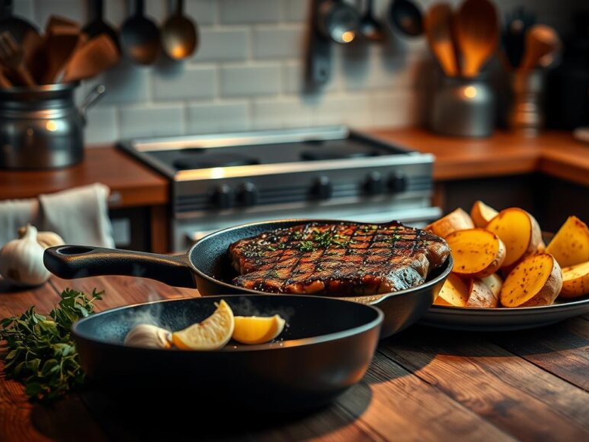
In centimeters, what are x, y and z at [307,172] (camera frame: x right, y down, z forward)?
(4, -14, 259)

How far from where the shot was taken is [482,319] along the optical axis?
1196mm

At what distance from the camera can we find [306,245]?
4.06ft

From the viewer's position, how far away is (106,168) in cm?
260

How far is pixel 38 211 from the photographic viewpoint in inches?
90.5

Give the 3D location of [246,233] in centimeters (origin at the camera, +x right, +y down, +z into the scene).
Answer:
(-7, 2, 132)

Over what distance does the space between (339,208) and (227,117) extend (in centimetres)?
63

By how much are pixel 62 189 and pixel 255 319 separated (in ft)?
4.86

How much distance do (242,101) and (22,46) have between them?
2.70 feet

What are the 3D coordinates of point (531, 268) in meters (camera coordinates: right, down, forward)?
(0.33, 0.07, 1.26)

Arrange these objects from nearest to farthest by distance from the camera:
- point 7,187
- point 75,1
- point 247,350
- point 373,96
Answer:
point 247,350
point 7,187
point 75,1
point 373,96

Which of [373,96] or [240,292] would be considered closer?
[240,292]

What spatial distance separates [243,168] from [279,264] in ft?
4.54

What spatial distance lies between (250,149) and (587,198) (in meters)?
1.07

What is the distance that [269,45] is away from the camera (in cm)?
309

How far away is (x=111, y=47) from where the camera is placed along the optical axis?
2.54 meters

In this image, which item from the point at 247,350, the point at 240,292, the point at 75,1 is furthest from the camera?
the point at 75,1

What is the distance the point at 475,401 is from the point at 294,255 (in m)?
0.31

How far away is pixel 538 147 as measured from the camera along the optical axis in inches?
118

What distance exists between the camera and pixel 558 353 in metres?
1.18

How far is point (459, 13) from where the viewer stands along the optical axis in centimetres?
309
